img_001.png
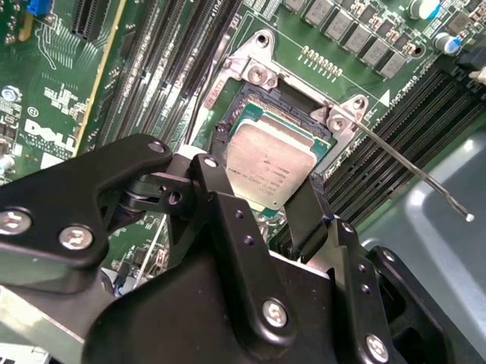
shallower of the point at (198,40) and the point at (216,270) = The point at (216,270).
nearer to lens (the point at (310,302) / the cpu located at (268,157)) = The point at (310,302).
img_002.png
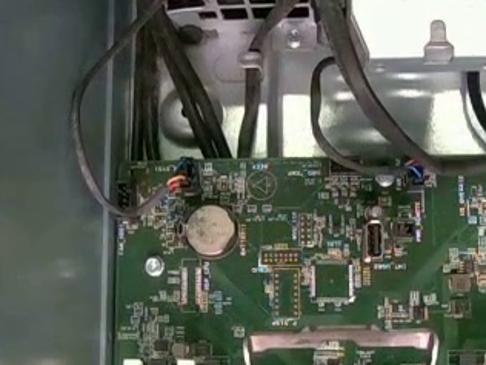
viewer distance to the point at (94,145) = 25 centimetres.
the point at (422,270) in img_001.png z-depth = 15 centimetres.
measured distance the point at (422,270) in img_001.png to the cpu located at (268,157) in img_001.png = 10 centimetres.
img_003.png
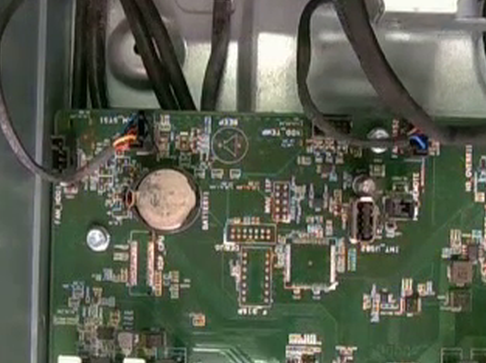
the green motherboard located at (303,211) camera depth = 21 centimetres.
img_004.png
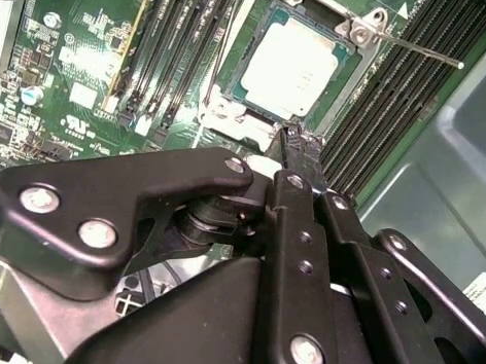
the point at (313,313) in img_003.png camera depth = 21 centimetres.
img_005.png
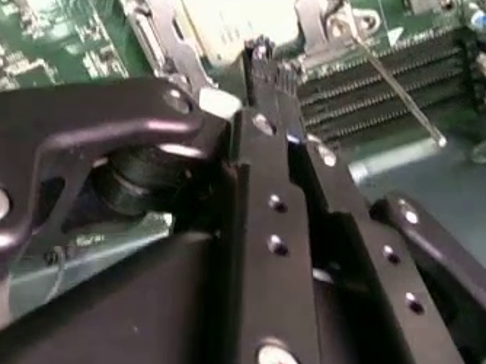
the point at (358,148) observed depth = 26 centimetres.
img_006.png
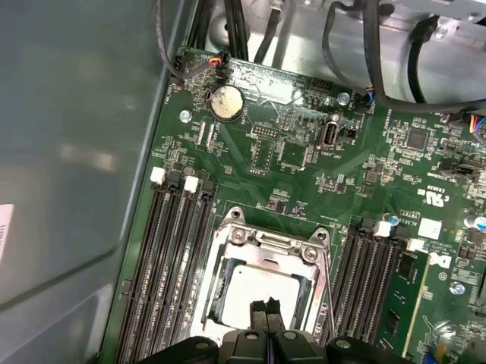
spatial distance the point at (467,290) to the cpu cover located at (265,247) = 13 centimetres.
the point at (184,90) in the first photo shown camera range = 14 centimetres.
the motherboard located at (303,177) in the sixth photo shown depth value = 19 centimetres.
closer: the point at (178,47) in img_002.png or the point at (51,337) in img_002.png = The point at (51,337) in img_002.png.
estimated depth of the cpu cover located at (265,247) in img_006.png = 19 centimetres.
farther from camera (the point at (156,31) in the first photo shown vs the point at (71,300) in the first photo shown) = The point at (156,31) in the first photo shown.
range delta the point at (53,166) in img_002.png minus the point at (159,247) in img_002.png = -4 centimetres.
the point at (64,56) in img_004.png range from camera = 22 centimetres.
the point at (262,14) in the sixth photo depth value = 21 centimetres.
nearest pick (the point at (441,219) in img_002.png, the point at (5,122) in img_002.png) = The point at (5,122) in img_002.png.
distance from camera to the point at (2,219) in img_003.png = 19 centimetres.
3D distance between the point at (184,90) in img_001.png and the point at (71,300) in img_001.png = 11 centimetres.
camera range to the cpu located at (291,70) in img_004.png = 22 centimetres.
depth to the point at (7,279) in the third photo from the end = 7 centimetres.
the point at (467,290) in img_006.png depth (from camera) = 19 centimetres.
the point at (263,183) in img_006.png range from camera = 19 centimetres.
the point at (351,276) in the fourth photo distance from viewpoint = 10 centimetres.
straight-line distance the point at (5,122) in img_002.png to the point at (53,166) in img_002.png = 3 centimetres.
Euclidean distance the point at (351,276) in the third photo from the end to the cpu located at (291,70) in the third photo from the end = 14 centimetres.
